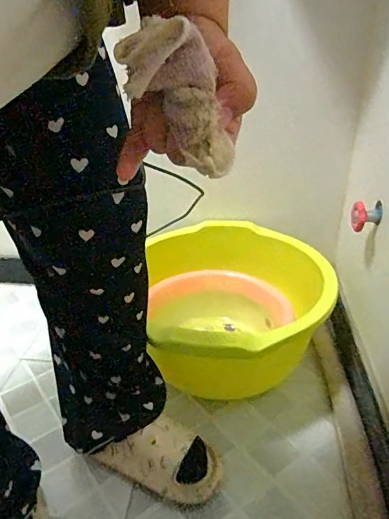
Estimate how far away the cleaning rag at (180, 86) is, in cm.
23.0
